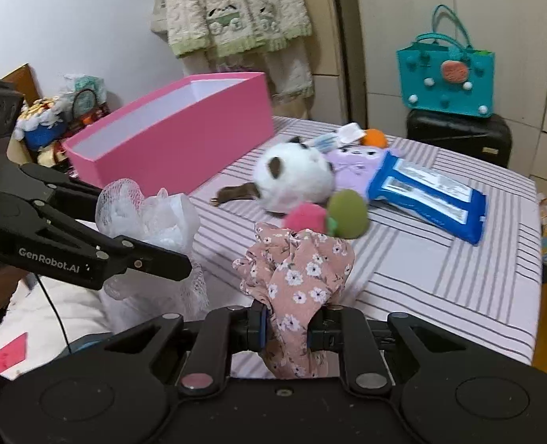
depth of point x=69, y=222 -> 13.7 centimeters
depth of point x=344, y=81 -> 86.4 centimeters
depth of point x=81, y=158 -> 29.4 centimeters
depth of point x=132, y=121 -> 46.8 centimeters
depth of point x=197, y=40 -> 81.9 centimeters
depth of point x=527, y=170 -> 78.9 centimeters
